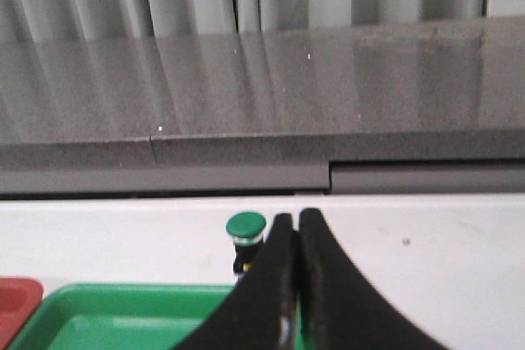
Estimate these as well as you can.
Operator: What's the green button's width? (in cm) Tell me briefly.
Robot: Side to side, the width of the green button is about 3.6 centimetres.
